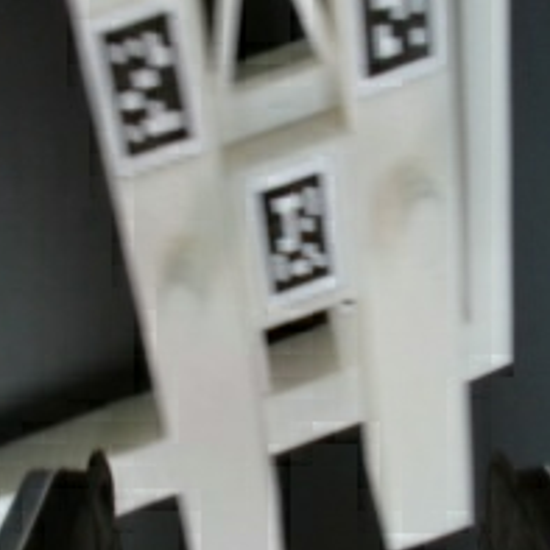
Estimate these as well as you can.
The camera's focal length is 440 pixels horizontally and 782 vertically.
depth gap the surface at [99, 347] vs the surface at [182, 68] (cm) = 10
